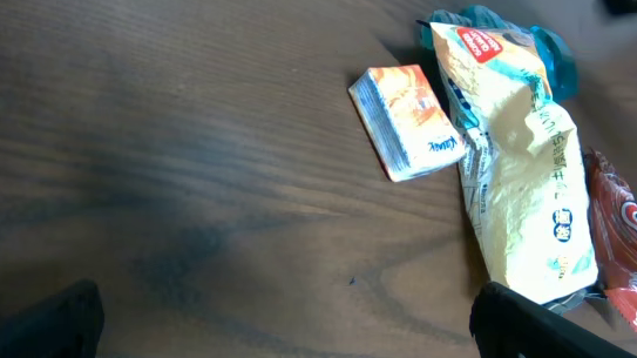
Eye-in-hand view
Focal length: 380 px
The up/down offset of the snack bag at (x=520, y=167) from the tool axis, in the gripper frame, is 0.034 m down.
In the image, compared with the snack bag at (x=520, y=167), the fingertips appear lower.
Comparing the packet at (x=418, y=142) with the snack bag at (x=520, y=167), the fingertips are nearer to the packet.
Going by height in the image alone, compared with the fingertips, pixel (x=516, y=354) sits lower.
